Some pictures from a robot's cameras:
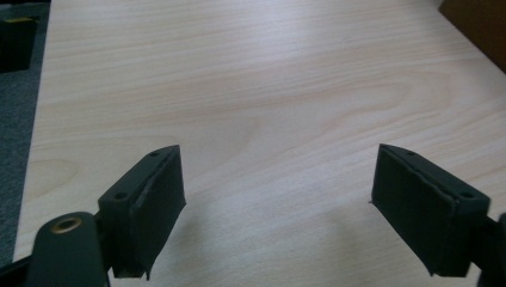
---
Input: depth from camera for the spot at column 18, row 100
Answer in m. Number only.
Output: 0.832
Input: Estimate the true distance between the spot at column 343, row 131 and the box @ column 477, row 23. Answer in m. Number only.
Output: 0.131
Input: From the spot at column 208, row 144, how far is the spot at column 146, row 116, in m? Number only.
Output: 0.038
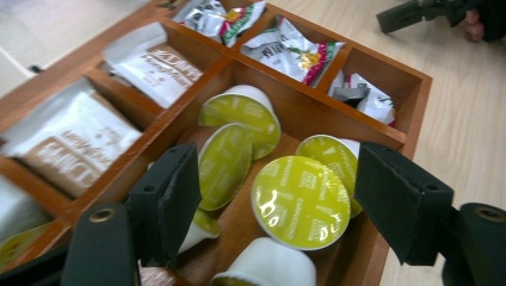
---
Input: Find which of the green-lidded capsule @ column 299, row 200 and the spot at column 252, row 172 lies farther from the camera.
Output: spot at column 252, row 172
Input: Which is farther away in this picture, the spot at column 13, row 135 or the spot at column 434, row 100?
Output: spot at column 434, row 100
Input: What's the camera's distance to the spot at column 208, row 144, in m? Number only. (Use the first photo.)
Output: 0.134
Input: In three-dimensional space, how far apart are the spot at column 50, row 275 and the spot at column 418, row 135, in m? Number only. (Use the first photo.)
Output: 0.160
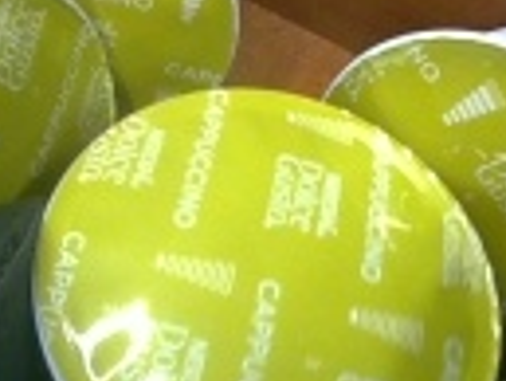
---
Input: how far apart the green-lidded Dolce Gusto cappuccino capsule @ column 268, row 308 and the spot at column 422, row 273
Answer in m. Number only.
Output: 0.016
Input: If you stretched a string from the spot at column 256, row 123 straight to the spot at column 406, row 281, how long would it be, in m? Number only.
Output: 0.022
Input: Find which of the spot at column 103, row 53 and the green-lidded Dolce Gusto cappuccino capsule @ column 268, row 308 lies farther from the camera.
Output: spot at column 103, row 53
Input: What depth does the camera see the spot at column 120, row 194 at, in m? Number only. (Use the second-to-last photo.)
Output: 0.127
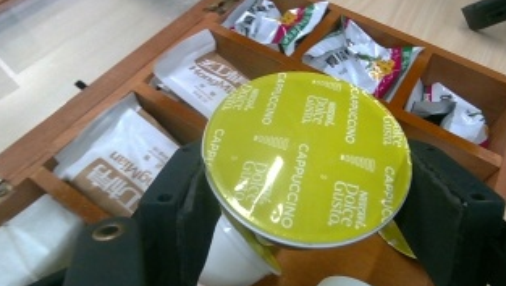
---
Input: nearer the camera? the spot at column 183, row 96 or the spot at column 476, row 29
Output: spot at column 183, row 96
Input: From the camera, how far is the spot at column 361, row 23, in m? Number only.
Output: 0.226
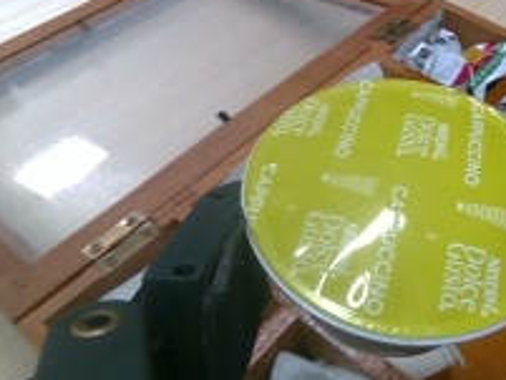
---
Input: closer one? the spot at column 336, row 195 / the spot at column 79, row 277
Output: spot at column 336, row 195
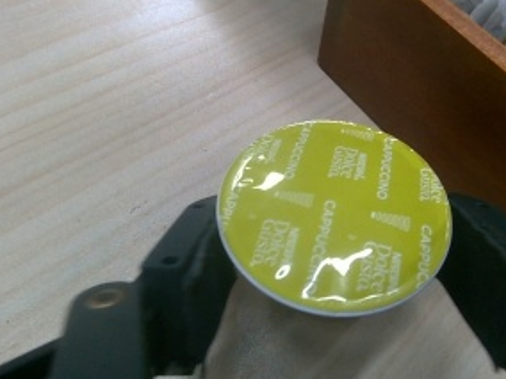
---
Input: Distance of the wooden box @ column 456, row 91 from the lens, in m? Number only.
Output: 0.100
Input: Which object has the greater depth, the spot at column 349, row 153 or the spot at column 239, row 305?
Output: spot at column 239, row 305
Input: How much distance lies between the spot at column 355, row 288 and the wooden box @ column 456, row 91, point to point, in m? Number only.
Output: 0.067
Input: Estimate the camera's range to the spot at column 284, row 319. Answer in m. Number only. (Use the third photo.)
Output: 0.078
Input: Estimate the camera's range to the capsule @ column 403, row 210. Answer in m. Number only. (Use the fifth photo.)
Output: 0.084
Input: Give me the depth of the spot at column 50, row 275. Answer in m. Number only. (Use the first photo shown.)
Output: 0.048
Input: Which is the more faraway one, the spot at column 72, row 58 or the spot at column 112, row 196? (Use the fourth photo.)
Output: spot at column 72, row 58
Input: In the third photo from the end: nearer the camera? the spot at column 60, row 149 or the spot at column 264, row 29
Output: spot at column 60, row 149
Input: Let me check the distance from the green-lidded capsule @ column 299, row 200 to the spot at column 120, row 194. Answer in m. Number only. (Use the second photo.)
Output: 0.091
